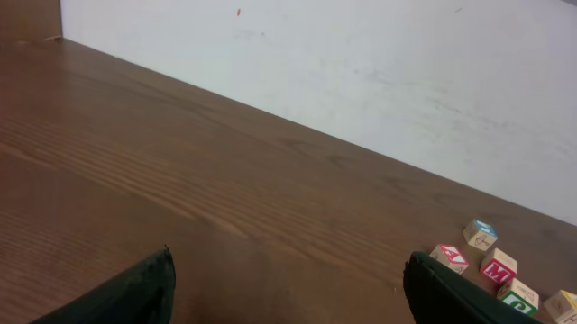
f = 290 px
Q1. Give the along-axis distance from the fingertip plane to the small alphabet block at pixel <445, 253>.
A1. 20.1 centimeters

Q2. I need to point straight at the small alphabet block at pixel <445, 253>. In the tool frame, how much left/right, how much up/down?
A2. 19.0 centimeters to the right and 18.5 centimeters down

